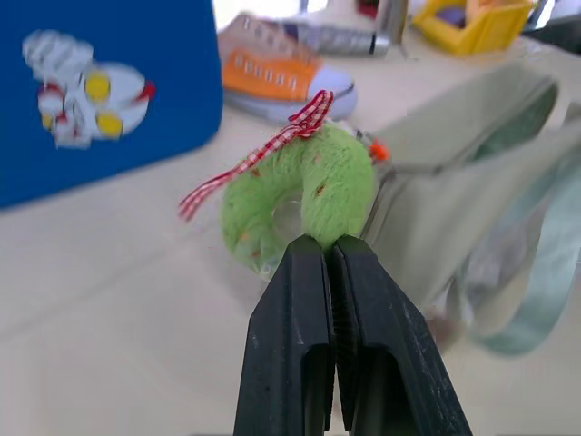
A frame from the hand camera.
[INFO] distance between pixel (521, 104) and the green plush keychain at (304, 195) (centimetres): 17
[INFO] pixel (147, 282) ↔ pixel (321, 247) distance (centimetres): 23
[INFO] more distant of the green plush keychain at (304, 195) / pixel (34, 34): pixel (34, 34)
